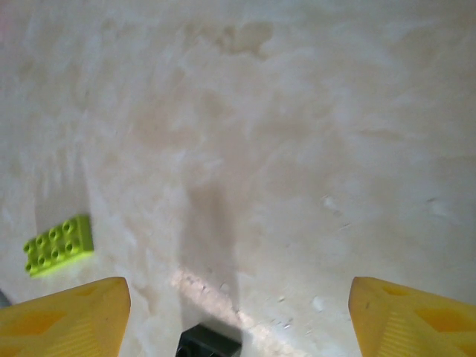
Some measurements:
| TCP lateral offset to the lime green lego | 14.0 cm to the left |
| the lime green lego depth along approach from the jaw tips | 11.6 cm |
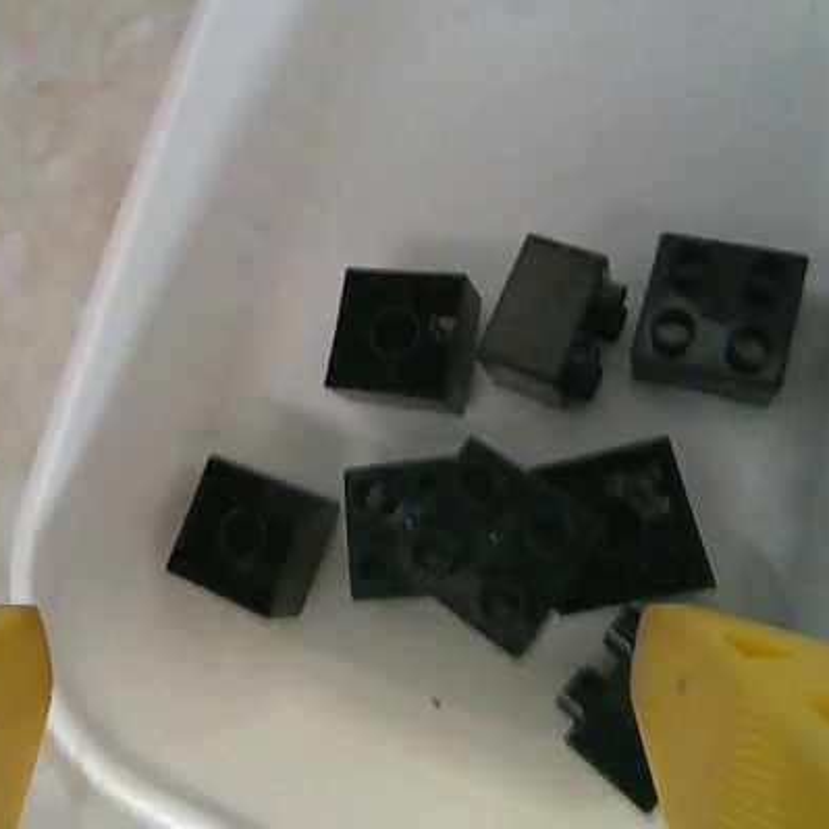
| TCP lateral offset to the white tub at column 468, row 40 | 3.9 cm to the right |
| the white tub depth along approach from the jaw tips | 18.7 cm |
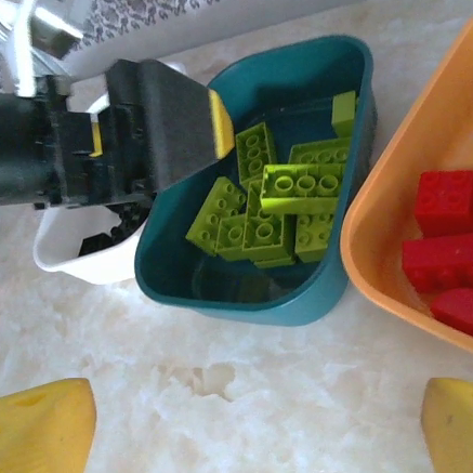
| TCP lateral offset to the square lime green brick at column 344, row 102 | 7.3 cm to the right |
| the lime green lego at column 224, row 202 depth along approach from the jaw tips | 27.2 cm |
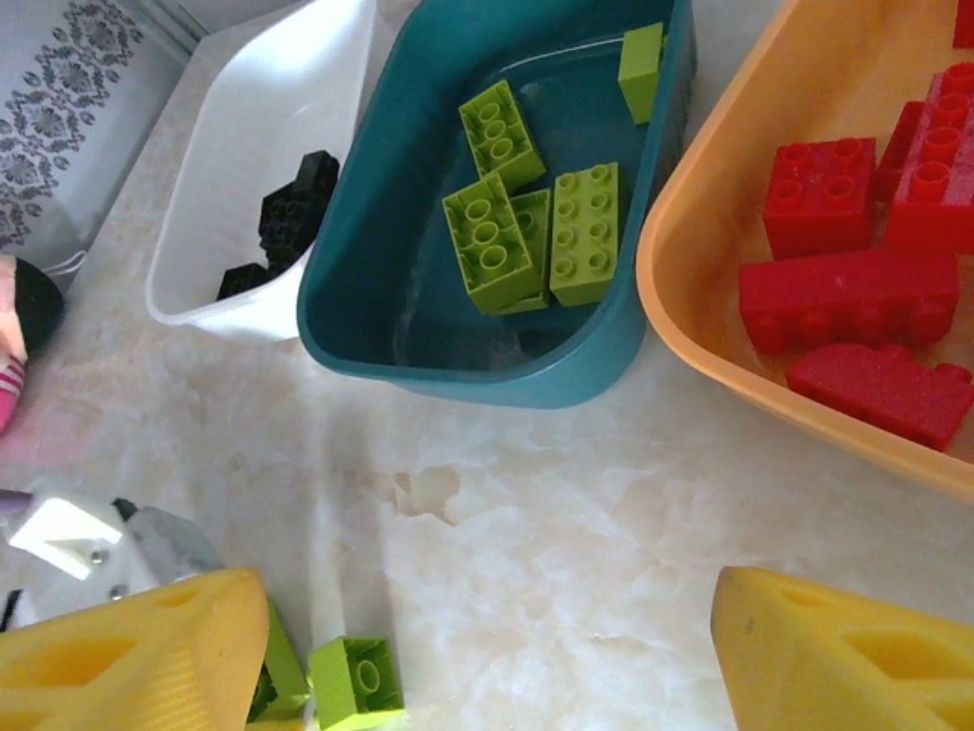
| TCP lateral offset to the square lime green brick at column 353, row 670 | 5.5 cm to the left |
| the square lime green brick at column 353, row 670 depth along approach from the jaw tips | 9.7 cm |
